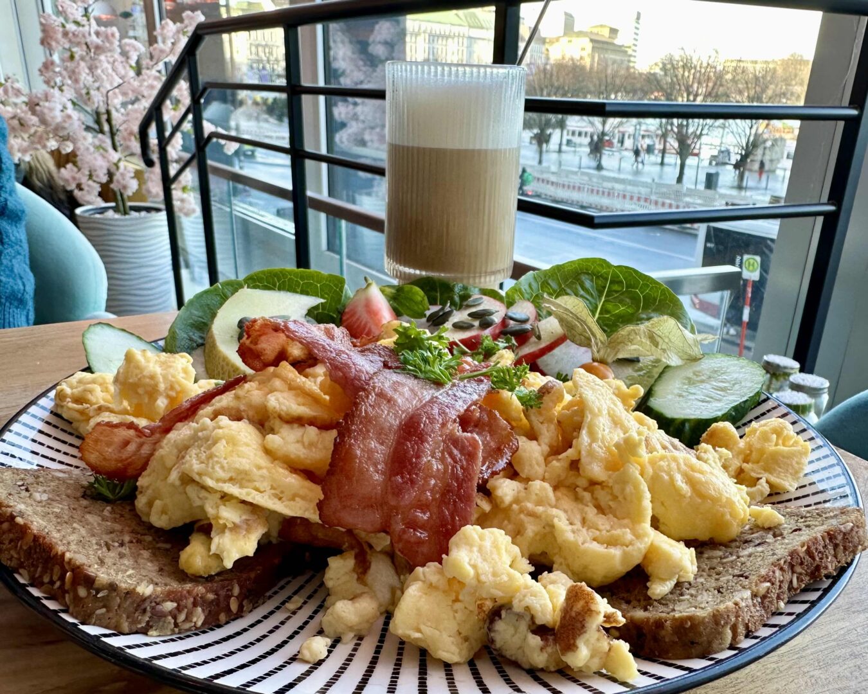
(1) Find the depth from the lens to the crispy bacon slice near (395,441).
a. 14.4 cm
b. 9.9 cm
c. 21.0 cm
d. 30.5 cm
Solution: d.
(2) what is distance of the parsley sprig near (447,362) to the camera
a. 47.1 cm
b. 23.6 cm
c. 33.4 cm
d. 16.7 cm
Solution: c.
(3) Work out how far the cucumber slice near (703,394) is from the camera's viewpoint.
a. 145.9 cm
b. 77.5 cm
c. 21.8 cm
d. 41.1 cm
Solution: d.
